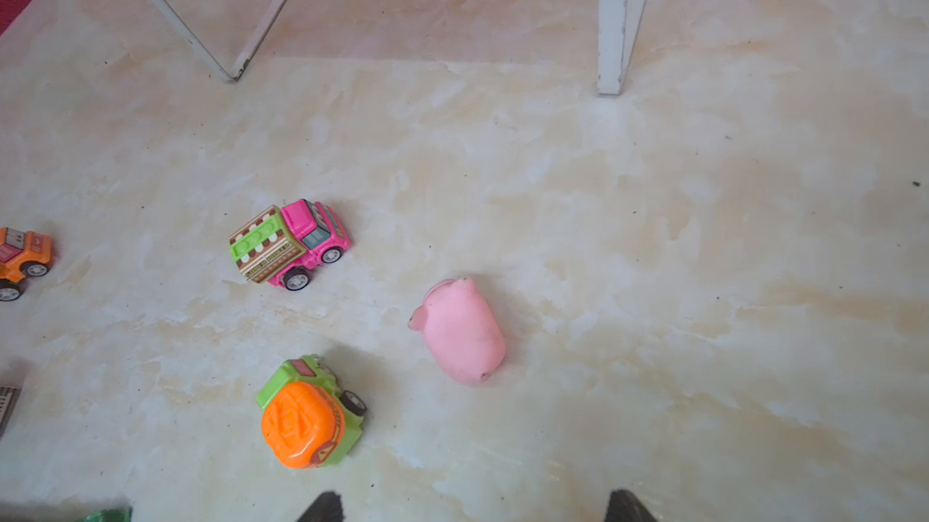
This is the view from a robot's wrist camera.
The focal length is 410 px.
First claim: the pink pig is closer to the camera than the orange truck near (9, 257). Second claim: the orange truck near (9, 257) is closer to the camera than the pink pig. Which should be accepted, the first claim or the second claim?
the first claim
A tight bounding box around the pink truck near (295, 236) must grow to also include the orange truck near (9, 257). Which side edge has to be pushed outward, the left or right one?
left
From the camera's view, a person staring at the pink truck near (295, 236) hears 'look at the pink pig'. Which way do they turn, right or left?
right
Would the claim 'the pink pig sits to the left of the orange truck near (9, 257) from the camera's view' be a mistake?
yes
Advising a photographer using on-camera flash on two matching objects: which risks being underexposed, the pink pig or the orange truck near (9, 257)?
the orange truck
